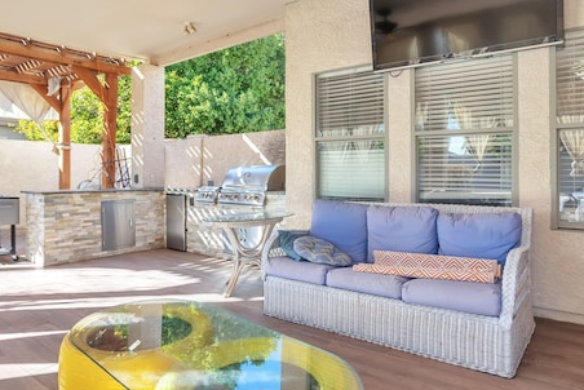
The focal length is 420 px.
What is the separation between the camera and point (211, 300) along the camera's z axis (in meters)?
3.93

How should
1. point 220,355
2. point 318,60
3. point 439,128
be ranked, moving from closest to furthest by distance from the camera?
point 220,355, point 439,128, point 318,60

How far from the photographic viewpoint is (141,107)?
675 centimetres

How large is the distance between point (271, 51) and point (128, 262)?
9.54 metres

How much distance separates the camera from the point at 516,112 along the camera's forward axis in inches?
132

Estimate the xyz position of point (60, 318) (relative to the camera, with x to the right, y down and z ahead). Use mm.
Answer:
(-1858, 985, 3443)

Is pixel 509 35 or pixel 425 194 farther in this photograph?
pixel 425 194

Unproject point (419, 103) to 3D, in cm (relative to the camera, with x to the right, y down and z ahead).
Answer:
(121, -86, 390)

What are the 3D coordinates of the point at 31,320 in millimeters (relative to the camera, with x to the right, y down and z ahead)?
(-2052, 989, 3393)

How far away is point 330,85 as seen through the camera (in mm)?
4538

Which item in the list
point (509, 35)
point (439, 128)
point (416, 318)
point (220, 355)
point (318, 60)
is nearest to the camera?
point (220, 355)

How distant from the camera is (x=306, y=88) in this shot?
465 cm

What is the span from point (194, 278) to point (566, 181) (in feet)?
12.2

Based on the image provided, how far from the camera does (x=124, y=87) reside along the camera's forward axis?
44.1 feet

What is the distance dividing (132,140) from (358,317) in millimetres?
5427

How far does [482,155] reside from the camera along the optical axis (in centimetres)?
357

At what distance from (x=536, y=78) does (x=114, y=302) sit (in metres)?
4.05

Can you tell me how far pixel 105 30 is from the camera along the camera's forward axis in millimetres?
5558

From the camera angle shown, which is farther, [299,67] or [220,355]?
[299,67]

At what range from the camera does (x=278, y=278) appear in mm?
3392

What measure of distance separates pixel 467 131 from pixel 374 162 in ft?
3.15

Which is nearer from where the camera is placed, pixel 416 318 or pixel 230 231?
pixel 416 318

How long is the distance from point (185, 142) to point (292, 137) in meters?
2.91
